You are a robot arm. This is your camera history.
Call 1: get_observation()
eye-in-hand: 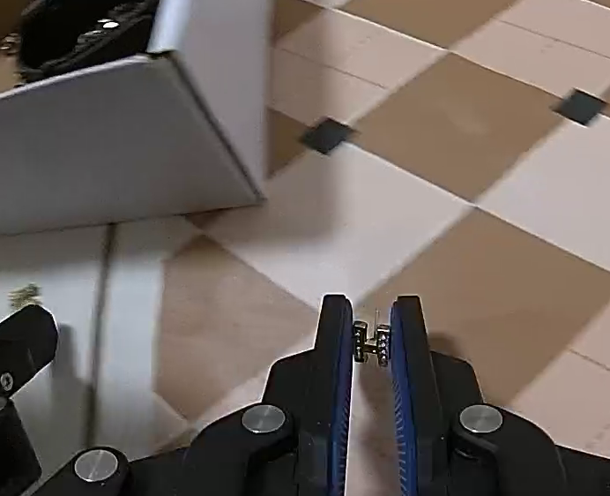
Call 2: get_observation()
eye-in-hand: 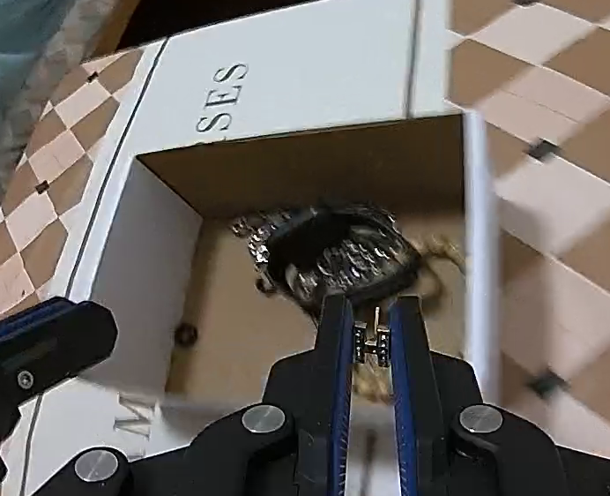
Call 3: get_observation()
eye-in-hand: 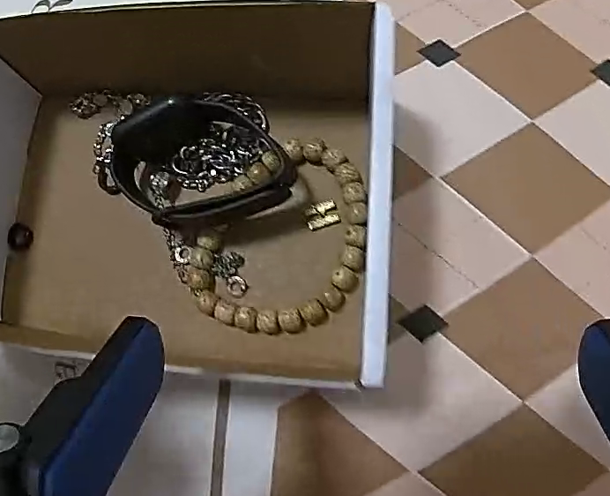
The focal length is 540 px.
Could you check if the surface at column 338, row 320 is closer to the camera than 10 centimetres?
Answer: no
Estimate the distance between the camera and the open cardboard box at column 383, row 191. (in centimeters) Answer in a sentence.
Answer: In this image, the depth of the open cardboard box at column 383, row 191 is roughly 15.0 centimetres.
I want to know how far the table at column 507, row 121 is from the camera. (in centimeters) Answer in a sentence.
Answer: Looking through the camera, the table at column 507, row 121 is about 22.2 centimetres away.
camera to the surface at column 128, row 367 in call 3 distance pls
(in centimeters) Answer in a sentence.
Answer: The surface at column 128, row 367 in call 3 has a depth from the camera of 10.2 centimetres.
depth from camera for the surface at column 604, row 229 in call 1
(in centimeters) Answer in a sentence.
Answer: The depth of the surface at column 604, row 229 in call 1 is 13.9 centimetres.
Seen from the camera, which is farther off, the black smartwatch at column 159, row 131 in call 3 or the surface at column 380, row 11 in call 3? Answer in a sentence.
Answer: Comparing the black smartwatch at column 159, row 131 in call 3 with the surface at column 380, row 11 in call 3, the object at greater depth is the black smartwatch at column 159, row 131 in call 3.
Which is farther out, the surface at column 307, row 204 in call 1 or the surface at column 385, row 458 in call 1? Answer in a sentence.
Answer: Of the surface at column 307, row 204 in call 1 and the surface at column 385, row 458 in call 1, the camera is farther from the surface at column 307, row 204 in call 1.
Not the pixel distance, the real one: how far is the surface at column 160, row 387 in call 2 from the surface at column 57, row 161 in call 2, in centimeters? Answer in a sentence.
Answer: The vector from the surface at column 160, row 387 in call 2 to the surface at column 57, row 161 in call 2 has a length of 24.8 centimetres.
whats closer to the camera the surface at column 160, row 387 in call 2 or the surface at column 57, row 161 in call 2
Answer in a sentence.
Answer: The surface at column 160, row 387 in call 2 and the surface at column 57, row 161 in call 2 differ in depth, and the closer of them is the surface at column 160, row 387 in call 2.
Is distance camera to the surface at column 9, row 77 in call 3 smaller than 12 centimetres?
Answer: no
